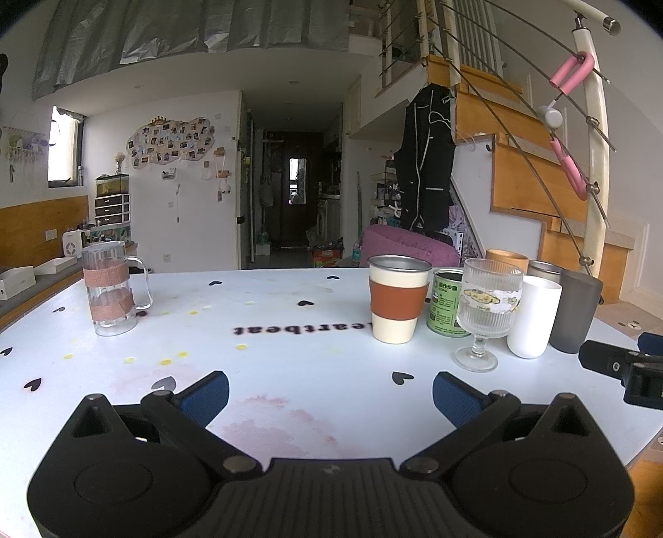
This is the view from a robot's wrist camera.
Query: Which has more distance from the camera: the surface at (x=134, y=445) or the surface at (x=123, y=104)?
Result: The surface at (x=123, y=104)
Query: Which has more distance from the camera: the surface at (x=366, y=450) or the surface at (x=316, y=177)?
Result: The surface at (x=316, y=177)
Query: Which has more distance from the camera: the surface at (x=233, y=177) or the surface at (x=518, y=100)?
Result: The surface at (x=233, y=177)
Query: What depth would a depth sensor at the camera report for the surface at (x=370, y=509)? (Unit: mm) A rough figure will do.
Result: 46 mm
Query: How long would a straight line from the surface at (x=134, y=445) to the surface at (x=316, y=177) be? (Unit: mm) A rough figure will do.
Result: 4588 mm
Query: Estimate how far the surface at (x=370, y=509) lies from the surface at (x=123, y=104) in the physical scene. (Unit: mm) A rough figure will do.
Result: 3154 mm
